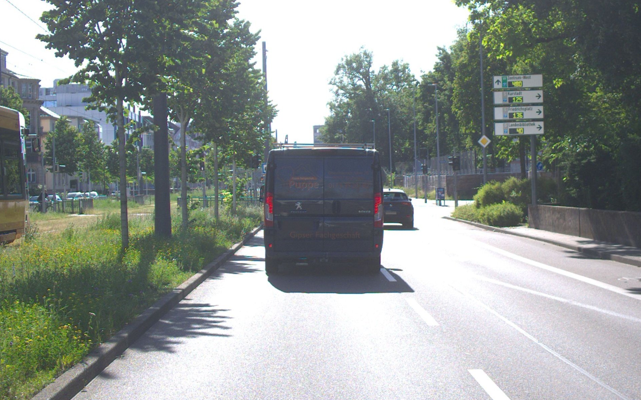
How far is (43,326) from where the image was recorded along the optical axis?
30.4 feet

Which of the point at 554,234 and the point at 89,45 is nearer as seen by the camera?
the point at 89,45

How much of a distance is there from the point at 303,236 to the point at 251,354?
839 cm

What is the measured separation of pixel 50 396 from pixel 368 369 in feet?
9.29

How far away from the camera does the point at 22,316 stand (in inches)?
388

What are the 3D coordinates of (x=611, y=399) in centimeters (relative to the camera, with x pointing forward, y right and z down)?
(831, 210, 143)

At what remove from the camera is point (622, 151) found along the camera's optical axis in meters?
35.3

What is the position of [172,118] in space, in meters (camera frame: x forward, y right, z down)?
(24.98, -3.21, -1.75)

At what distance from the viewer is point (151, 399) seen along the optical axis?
826cm

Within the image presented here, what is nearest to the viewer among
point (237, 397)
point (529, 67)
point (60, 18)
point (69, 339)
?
point (237, 397)

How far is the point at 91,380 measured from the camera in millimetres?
8496

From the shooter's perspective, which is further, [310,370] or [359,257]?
[359,257]

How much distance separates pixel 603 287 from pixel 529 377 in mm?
8772

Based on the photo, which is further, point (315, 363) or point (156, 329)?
point (156, 329)

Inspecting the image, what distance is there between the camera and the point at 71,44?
19357mm

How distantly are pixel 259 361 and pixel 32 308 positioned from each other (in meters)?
2.14

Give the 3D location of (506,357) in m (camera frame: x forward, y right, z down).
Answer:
(10.18, 1.64, 1.39)

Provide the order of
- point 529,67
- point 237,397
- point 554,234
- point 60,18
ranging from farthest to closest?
point 529,67
point 554,234
point 60,18
point 237,397

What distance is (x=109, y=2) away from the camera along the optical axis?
2027 centimetres

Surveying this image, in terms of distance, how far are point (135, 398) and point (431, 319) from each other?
17.9 feet

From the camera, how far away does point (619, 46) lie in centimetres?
2330

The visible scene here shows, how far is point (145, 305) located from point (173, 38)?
759 centimetres

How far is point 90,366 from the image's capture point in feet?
29.2
